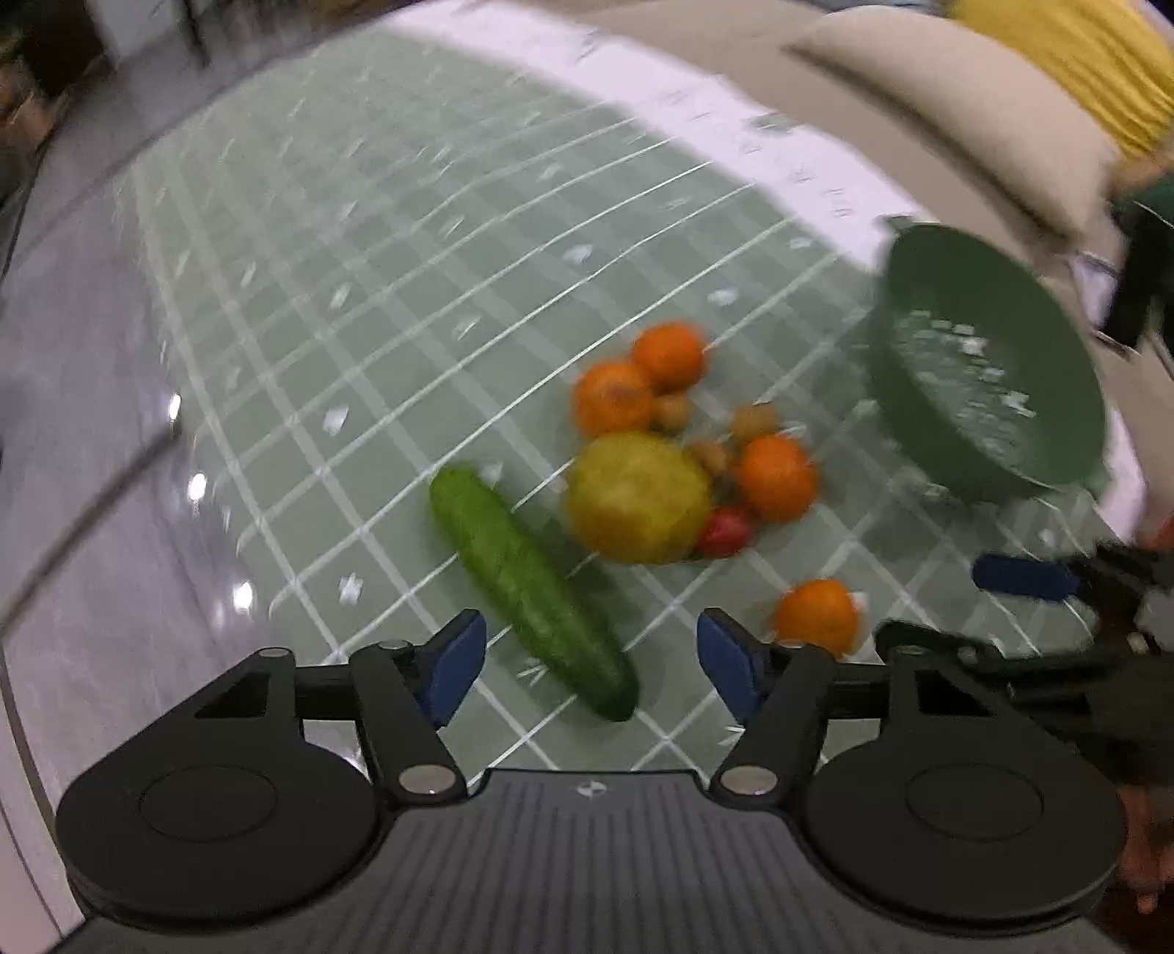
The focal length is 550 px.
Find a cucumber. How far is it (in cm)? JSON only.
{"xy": [499, 551], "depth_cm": 24.8}
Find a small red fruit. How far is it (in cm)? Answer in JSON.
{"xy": [727, 531], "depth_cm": 26.7}
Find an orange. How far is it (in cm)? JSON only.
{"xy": [776, 472], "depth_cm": 26.0}
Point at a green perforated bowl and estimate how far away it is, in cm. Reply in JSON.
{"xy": [980, 369], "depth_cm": 33.6}
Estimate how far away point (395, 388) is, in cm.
31.8
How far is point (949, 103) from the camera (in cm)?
40.5
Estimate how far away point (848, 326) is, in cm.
34.5
